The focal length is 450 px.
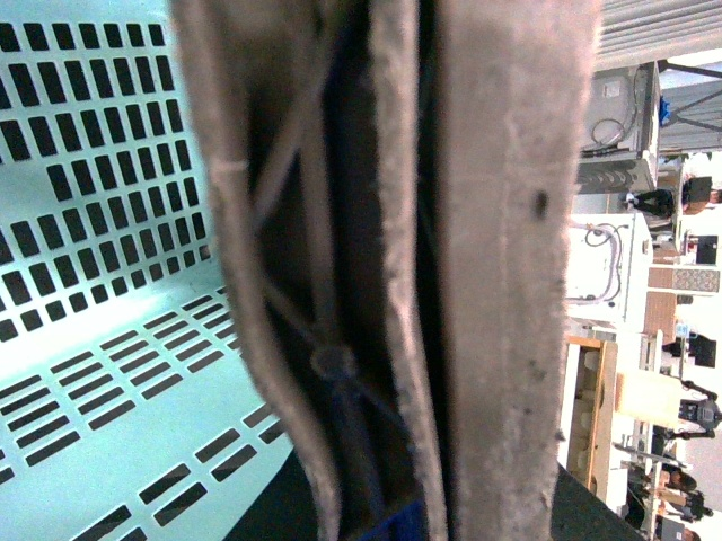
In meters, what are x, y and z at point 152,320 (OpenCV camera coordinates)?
(-0.149, 0.032, 0.322)

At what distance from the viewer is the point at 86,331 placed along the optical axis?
29.3 cm

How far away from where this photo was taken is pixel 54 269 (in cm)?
27.3

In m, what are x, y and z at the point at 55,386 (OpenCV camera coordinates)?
(-0.183, 0.066, 0.268)

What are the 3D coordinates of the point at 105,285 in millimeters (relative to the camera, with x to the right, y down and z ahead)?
(-169, 7, 297)

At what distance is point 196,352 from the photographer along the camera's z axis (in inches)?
11.67

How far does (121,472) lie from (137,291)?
0.438 feet

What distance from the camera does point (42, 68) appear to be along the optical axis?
0.791 ft

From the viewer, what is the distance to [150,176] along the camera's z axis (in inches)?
11.98

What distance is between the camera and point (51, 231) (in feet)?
0.875

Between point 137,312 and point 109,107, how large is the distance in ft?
0.446

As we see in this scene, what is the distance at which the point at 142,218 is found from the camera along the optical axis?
0.307m

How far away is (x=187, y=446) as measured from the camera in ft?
0.762

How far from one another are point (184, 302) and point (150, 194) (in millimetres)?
83

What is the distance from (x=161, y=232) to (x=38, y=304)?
8.7cm

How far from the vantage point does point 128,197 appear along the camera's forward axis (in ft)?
0.971

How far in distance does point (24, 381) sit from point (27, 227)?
9.3 cm

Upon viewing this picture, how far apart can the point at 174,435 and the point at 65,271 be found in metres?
0.128
